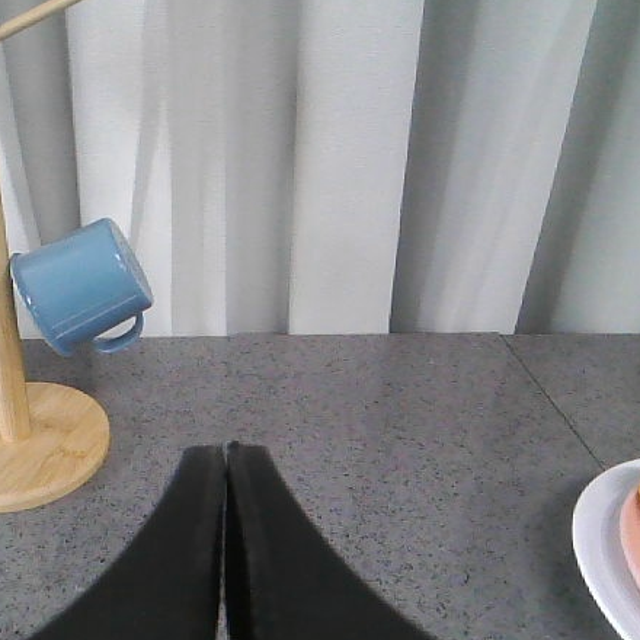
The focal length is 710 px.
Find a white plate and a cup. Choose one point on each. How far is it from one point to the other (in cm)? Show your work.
White plate: at (597, 541), depth ≈ 41.2 cm
Cup: at (83, 284), depth ≈ 44.4 cm
Offset in the image plane ≈ 33.5 cm
Depth offset = 44.4 - 41.2 = 3.2 cm
Distance = √(offset in the image plane² + depth offset²) = √(33.5² + 3.2²) = 33.7 cm
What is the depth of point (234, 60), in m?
0.552
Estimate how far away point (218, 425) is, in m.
0.554
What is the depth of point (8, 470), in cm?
48.9
